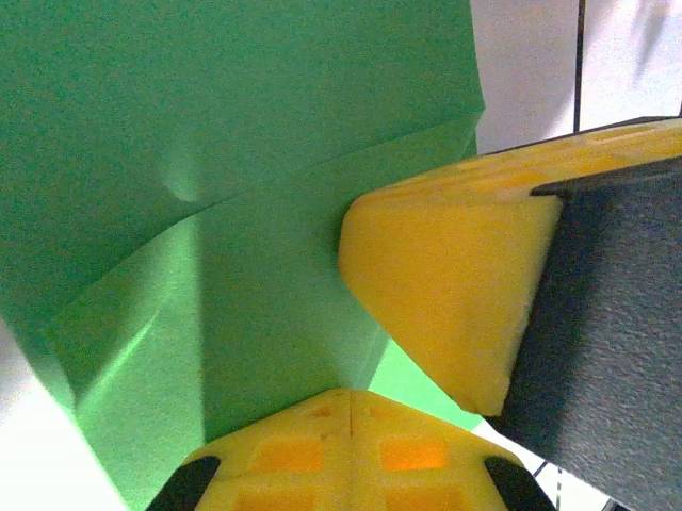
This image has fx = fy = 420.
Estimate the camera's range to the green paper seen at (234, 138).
It's 2.6 in away.
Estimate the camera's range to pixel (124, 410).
It's 2.5 in away.
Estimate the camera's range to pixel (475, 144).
It's 4.0 in away.
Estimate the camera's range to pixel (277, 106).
It's 2.7 in away.
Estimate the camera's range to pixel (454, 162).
It's 3.9 in away.
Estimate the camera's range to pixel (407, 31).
It's 3.3 in away.
